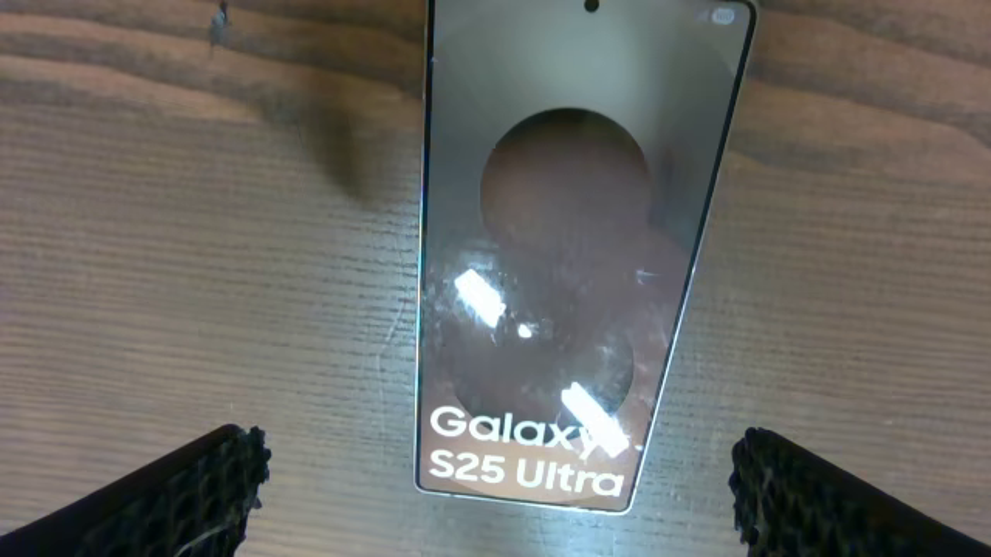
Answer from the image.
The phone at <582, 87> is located 9 centimetres from the end effector's fingertips.
